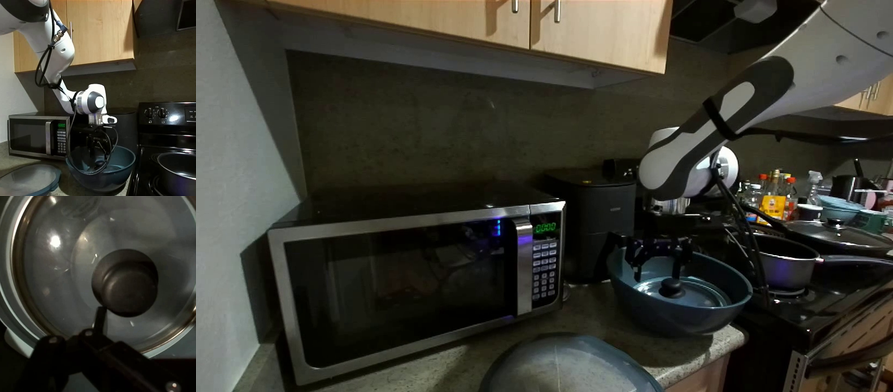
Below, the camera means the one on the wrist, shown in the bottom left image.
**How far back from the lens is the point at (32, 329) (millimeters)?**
210 mm

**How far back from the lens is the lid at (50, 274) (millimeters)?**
199 mm

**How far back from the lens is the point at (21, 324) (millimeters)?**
208 mm

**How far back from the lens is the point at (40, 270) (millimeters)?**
198 mm

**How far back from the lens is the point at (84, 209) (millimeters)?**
174 mm

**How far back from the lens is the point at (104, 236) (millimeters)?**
181 mm

